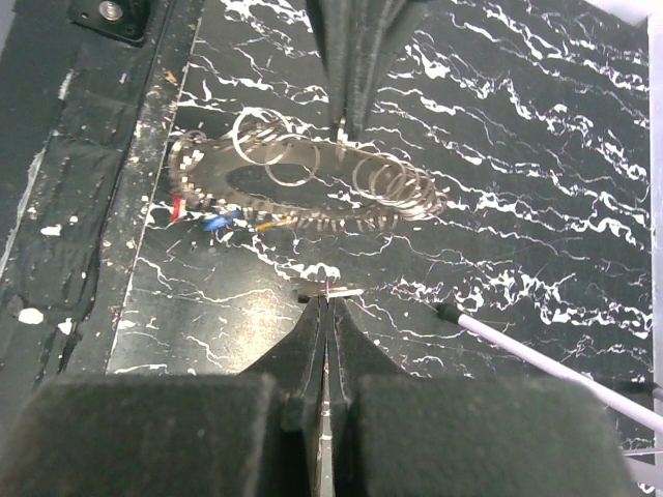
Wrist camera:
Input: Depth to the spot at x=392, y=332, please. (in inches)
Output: 17.9 inches
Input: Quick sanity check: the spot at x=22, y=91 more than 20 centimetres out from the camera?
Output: yes
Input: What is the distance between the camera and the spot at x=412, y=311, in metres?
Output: 0.468 metres
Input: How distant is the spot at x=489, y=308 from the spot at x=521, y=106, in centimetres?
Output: 29.8 centimetres
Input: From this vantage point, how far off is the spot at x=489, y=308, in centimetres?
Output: 50.4 centimetres
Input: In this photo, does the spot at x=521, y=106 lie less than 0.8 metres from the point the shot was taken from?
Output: yes
